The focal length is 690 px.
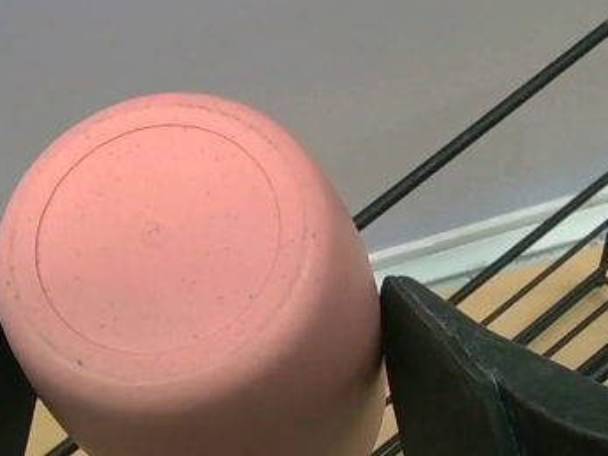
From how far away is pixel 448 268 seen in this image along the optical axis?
485 mm

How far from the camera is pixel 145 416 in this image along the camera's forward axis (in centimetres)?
9.3

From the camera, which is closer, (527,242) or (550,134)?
(527,242)

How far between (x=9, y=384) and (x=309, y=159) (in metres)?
0.07

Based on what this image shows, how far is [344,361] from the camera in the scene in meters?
0.11

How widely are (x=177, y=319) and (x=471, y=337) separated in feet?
0.15

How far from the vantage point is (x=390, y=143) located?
40.6 centimetres

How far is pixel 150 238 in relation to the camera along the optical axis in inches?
3.94

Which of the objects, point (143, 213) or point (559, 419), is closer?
point (559, 419)

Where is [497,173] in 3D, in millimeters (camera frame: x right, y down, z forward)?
(122, -35, 451)

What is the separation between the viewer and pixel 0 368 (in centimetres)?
11.5

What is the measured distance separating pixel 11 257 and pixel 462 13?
0.934 ft

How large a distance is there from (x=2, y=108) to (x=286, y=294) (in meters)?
0.28

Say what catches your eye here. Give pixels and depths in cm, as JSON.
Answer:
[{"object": "salmon cup", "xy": [159, 238], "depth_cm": 10.0}]

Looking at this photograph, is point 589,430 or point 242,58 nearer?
point 589,430

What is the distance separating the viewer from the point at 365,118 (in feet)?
1.26

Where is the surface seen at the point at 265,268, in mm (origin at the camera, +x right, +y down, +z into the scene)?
(-6, 6, 98)

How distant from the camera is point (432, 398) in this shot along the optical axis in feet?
0.37
